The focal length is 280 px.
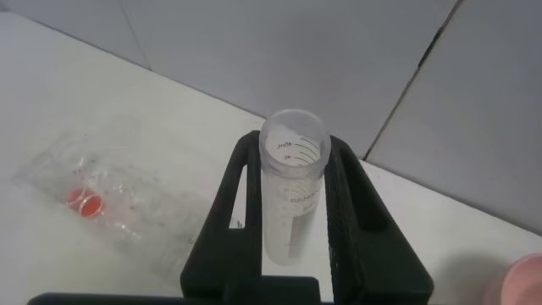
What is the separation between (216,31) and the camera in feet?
1.11

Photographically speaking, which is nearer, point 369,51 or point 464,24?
point 464,24

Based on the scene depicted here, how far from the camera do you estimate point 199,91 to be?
1.512ft

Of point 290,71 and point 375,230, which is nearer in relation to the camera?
point 375,230

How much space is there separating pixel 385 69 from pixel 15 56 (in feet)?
2.17

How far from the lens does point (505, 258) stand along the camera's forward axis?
32.3 centimetres

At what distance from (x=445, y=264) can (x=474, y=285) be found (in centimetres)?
3.5

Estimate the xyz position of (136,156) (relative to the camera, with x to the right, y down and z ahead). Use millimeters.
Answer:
(-192, 1, 398)

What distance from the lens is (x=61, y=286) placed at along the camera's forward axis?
0.31 meters

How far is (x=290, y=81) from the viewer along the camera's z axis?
1.133 feet

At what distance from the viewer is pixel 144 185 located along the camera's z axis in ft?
1.21

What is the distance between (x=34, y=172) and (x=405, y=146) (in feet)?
1.67

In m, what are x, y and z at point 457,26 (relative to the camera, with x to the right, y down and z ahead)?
(0.147, -0.100, 0.212)

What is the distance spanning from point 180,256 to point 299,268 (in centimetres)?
13.9

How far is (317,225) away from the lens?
0.35 metres

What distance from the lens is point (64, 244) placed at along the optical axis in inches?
13.05

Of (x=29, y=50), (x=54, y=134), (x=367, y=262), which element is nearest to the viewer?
(x=367, y=262)

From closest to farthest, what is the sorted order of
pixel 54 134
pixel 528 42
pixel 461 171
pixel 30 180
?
pixel 528 42 → pixel 461 171 → pixel 30 180 → pixel 54 134

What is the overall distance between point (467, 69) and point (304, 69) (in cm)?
15.8

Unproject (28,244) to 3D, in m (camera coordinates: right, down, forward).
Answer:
(-0.296, 0.109, 0.335)

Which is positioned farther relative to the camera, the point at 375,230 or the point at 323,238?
the point at 323,238

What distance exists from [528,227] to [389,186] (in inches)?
6.76

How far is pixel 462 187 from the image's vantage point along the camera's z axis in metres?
0.34
